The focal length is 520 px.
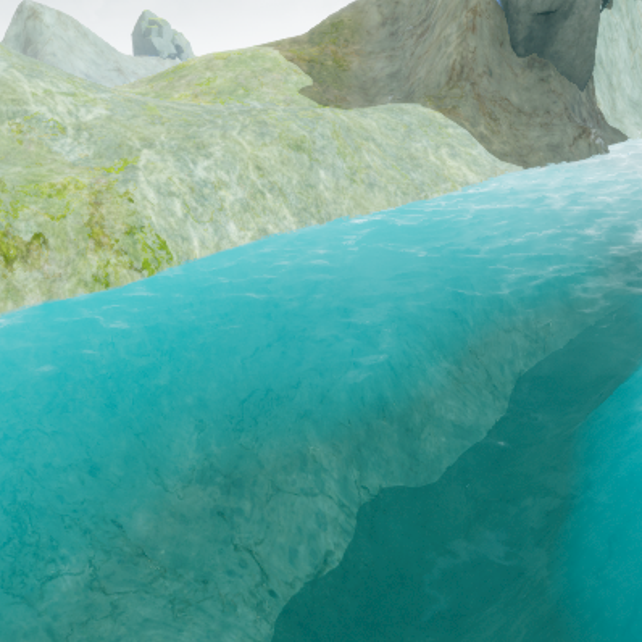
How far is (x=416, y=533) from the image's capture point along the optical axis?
15.1 meters

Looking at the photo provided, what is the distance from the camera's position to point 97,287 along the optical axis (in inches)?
630

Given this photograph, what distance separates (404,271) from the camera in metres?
19.8

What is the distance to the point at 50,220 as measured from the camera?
1667cm

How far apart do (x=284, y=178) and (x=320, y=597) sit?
596 inches

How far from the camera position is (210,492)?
45.5ft

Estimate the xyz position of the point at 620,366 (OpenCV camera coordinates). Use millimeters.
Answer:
(11052, 1730, 18338)

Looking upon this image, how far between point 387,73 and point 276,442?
89.6 feet

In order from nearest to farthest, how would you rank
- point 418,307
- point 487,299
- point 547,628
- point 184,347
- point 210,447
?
point 547,628 → point 210,447 → point 184,347 → point 418,307 → point 487,299

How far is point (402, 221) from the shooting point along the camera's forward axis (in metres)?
21.6

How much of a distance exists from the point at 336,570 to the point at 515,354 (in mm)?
11315

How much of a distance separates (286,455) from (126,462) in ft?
14.0

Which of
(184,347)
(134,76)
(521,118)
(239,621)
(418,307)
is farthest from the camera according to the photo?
(134,76)

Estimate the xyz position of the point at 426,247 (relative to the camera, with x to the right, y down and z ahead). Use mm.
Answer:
(4318, -2885, 21008)

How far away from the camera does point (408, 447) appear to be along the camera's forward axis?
52.6 feet

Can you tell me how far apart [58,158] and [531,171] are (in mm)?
21383

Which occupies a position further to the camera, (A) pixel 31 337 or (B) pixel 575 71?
(B) pixel 575 71

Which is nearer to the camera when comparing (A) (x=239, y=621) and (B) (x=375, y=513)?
(A) (x=239, y=621)

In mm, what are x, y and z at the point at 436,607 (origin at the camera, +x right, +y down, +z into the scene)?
(3221, 7993, 13536)

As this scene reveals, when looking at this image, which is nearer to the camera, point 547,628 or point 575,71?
point 547,628

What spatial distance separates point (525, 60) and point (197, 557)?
102 ft

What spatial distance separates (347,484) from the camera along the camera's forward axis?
1510 cm

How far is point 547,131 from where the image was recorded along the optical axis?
28218 mm
